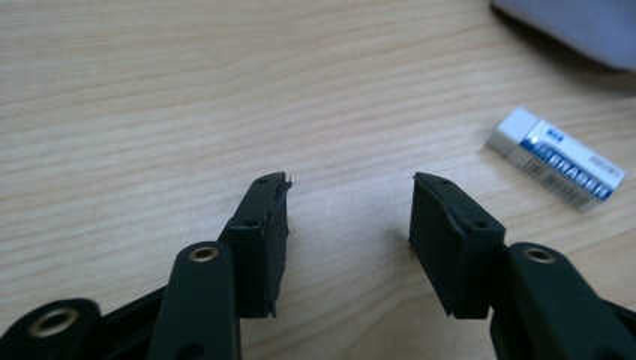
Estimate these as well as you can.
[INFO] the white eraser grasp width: 0.019 m
